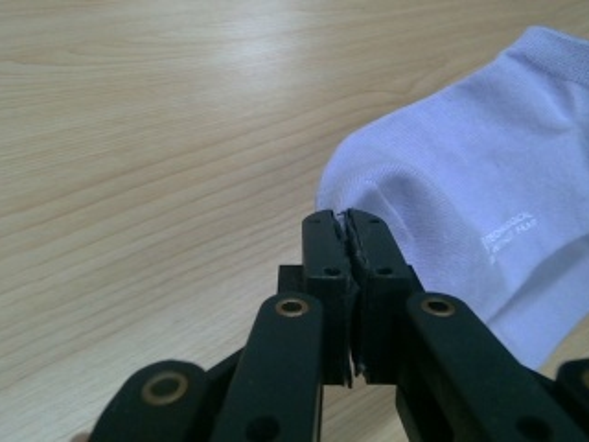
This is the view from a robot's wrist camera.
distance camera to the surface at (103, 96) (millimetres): 227
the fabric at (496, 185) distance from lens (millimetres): 156
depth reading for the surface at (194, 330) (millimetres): 169
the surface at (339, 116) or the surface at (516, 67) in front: surface at (516, 67)
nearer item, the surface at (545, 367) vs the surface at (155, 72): surface at (545, 367)
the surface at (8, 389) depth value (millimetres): 145
